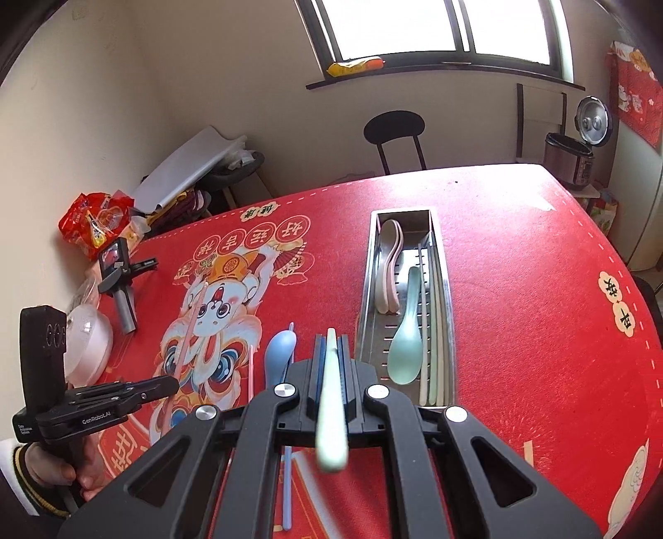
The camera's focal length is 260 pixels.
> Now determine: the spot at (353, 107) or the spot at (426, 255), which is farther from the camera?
the spot at (353, 107)
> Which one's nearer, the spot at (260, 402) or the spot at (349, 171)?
the spot at (260, 402)
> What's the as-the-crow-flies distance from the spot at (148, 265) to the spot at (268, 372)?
approximately 42.5cm
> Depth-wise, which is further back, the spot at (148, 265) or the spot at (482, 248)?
the spot at (148, 265)
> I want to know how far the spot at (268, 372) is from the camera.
approximately 27.8cm
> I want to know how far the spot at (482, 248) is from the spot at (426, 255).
approximately 8.9cm
